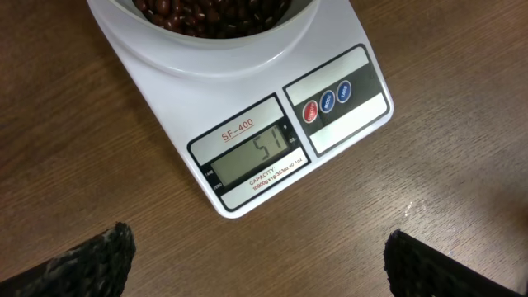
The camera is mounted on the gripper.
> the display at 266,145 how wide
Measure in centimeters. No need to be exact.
About 2 centimeters across.
